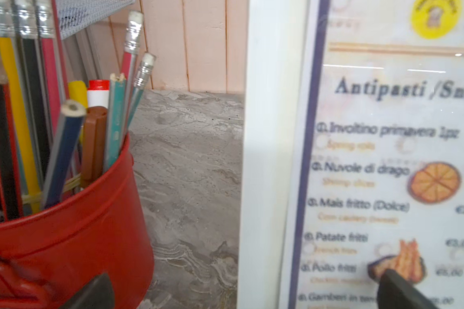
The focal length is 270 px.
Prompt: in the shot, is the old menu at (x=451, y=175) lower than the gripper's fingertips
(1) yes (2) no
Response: 2

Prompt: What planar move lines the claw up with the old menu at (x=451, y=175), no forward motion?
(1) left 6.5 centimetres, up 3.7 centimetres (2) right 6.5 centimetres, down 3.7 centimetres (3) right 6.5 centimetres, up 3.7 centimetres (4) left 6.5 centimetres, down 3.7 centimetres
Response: 3

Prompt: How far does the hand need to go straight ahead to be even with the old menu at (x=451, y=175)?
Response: 0.8 centimetres.

